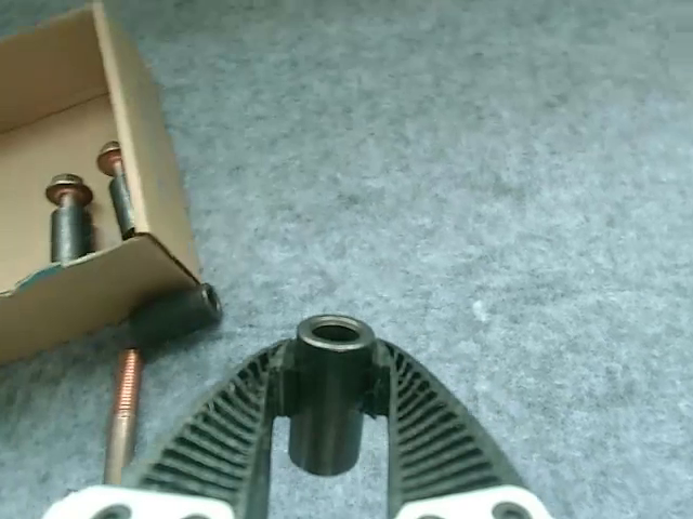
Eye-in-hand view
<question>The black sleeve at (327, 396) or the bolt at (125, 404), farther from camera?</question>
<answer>The bolt.</answer>
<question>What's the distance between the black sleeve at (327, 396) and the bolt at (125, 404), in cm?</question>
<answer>Roughly 12.7 centimetres.</answer>
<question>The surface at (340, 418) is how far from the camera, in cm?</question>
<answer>Roughly 10.9 centimetres.</answer>
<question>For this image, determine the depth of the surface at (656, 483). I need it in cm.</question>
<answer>Roughly 16.4 centimetres.</answer>
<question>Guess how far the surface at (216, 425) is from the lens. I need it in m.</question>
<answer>Roughly 0.087 metres.</answer>
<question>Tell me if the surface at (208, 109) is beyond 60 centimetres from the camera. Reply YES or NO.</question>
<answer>NO.</answer>
